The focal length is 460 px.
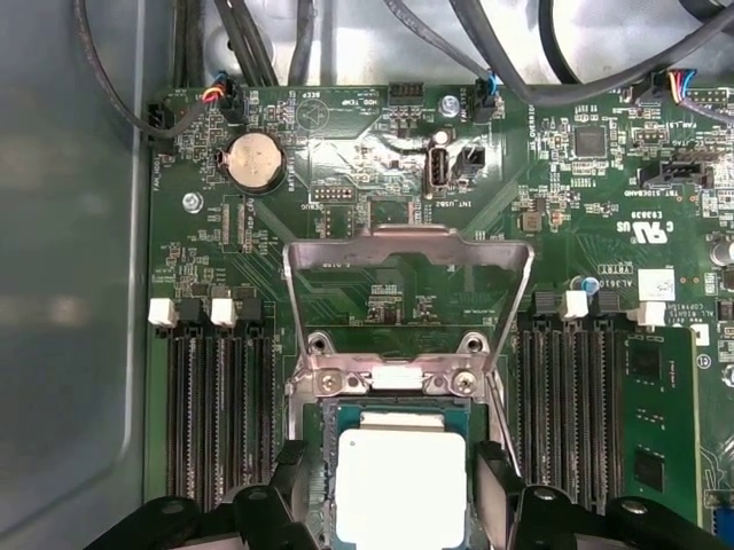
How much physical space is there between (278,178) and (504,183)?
82 millimetres

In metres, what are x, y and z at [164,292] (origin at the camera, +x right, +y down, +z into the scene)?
(-0.073, 0.005, 0.165)

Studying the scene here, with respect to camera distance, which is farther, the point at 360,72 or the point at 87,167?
the point at 360,72

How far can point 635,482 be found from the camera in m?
0.15

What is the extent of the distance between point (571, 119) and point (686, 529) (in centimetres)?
13.4

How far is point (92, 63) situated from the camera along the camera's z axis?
13.1cm

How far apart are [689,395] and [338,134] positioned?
14.0 cm

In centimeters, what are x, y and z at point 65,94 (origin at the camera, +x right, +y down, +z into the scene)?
(-8.3, -5.2, 12.5)

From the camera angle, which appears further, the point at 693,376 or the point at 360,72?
the point at 360,72

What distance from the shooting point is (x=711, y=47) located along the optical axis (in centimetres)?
17.8

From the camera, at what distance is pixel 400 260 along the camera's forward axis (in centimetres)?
16.4

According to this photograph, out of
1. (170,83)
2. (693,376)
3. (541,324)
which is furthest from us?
(170,83)

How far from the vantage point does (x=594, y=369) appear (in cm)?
15.7

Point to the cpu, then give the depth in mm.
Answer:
[400,488], 149 mm

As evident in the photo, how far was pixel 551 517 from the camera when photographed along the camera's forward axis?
0.09m

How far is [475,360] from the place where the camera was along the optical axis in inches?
6.26

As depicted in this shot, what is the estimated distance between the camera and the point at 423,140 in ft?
0.55

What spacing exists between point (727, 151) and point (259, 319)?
17.9 cm
